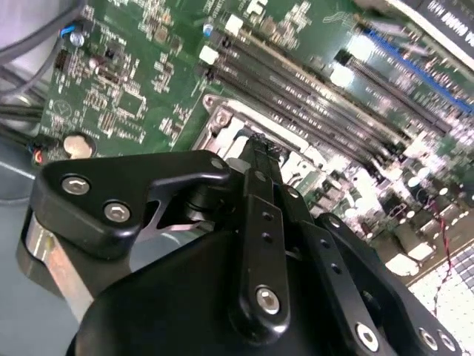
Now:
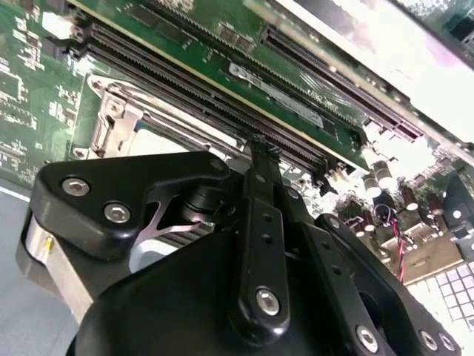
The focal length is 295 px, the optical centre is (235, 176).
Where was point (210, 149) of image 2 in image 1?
[290, 152]
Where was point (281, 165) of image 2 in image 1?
[341, 164]
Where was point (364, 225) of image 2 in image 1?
[407, 211]
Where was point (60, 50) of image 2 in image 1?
[204, 72]
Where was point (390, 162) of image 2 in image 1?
[424, 156]
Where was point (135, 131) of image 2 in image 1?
[234, 139]
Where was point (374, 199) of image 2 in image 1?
[413, 187]
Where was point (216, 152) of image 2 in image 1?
[294, 154]
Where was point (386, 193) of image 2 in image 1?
[420, 185]
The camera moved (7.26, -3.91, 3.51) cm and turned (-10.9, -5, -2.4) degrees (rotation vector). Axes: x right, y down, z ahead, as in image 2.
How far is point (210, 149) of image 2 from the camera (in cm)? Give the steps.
In image 1: (290, 152)
Lens distortion: small
Without the rotation = (290, 152) rotated by (10.9, 5, 2.4) degrees = (322, 96)
Parallax in x = 322 − 210 = 112 px
Pixels from centre = 322 − 235 = 87 px
Depth = (focal length × move right − pixels from centre × move ahead) / parallax = (295 × 7.26 − 87 × 3.51) / 112 = (2141.7 − 305.37) / 112 = 1836.33 / 112 = 16.4 cm
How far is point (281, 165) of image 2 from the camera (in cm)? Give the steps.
In image 1: (341, 164)
Lens distortion: small
Without the rotation = (341, 164) rotated by (10.9, 5, 2.4) degrees = (376, 110)
Parallax in x = 376 − 281 = 95 px
Pixels from centre = 376 − 235 = 141 px
Depth = (focal length × move right − pixels from centre × move ahead) / parallax = (295 × 7.26 − 141 × 3.51) / 95 = (2141.7 − 494.91) / 95 = 1646.79 / 95 = 17.3 cm
